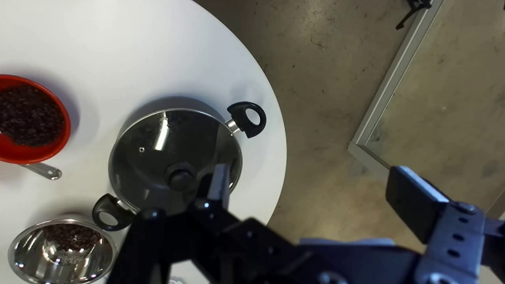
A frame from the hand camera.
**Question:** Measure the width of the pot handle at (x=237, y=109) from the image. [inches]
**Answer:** 2.2 inches wide.

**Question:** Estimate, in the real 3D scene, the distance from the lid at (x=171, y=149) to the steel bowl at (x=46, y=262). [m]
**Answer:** 0.386 meters or so.

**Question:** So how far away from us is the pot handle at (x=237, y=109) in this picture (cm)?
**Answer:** It's 53.4 centimeters away.

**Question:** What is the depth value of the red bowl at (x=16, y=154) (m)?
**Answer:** 0.479 meters from the camera.

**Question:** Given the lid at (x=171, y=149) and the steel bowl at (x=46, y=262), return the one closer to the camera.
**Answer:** That would be the lid.

